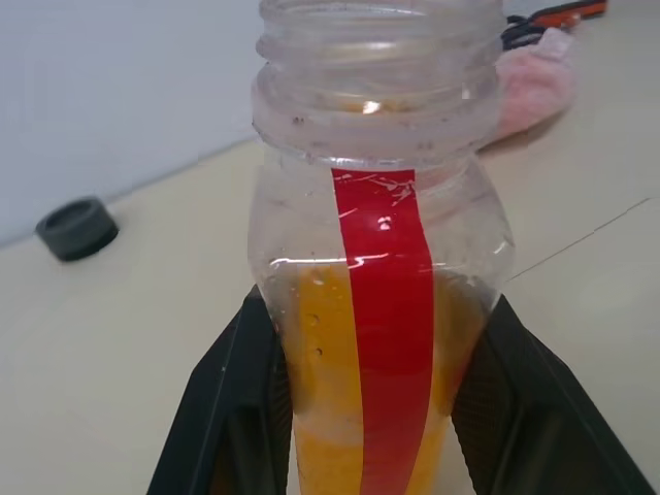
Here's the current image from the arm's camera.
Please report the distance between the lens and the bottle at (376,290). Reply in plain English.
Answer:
The bottle at (376,290) sits about 5.9 cm away.
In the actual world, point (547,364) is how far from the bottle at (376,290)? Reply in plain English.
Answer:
It's about 3.1 cm.
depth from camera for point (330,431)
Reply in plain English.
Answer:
It's roughly 7.3 cm from the lens.
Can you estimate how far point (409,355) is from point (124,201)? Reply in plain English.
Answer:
It comes to 47.8 cm.
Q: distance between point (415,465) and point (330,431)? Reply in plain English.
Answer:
Estimated: 1.9 cm.
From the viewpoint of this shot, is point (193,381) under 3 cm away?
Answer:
nope
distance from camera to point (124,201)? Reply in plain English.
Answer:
Looks like 46.4 cm.
